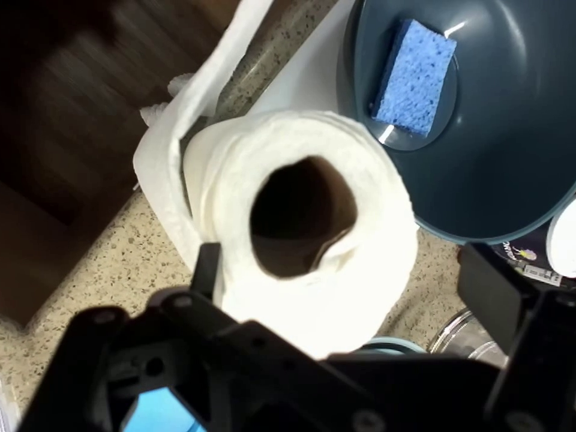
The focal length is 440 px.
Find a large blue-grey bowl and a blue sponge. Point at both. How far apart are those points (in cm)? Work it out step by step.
Large blue-grey bowl: at (498, 165), depth ~ 47.3 cm
Blue sponge: at (405, 105), depth ~ 46.2 cm
Difference across the image ~ 12.0 cm
Depth difference = 47.3 - 46.2 = 1.1 cm
Straight-line distance = sqrt(difference across the image**2 + depth difference**2) = sqrt(12.0**2 + 1.1**2) = 12.1 cm
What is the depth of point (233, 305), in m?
0.176
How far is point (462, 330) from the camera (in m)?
0.509
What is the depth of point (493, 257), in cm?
14.4
